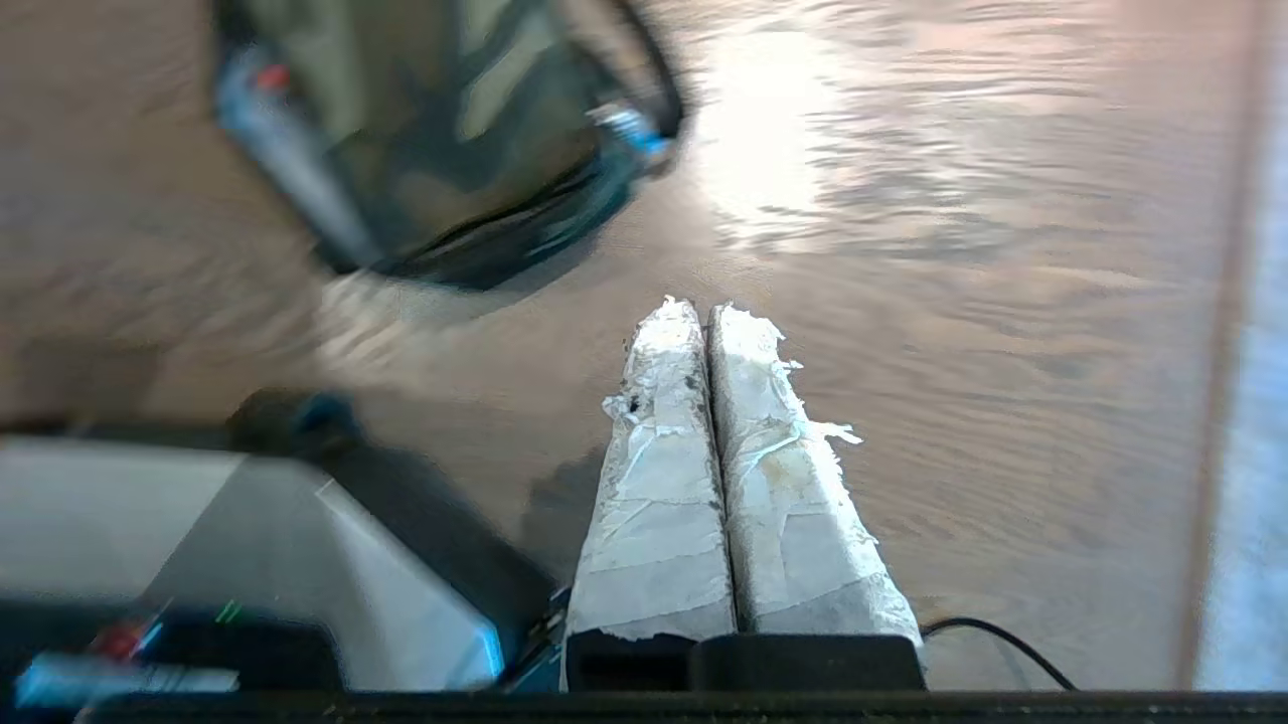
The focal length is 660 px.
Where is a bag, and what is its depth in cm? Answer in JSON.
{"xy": [442, 130], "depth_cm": 43.0}
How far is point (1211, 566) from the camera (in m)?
0.614
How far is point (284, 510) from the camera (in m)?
0.364
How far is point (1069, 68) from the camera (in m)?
0.557
